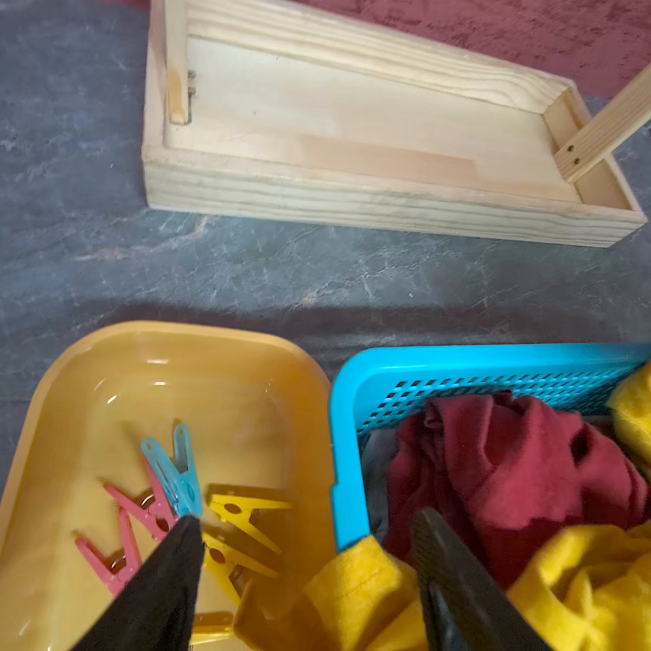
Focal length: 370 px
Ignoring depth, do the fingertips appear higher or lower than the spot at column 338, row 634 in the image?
higher
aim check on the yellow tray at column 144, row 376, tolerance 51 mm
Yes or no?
no
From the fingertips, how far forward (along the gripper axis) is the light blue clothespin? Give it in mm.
about 102 mm
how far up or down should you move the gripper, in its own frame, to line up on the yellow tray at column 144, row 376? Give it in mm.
51 mm down
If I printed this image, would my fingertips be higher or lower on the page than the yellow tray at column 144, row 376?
lower
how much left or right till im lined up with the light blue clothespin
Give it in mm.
83 mm left
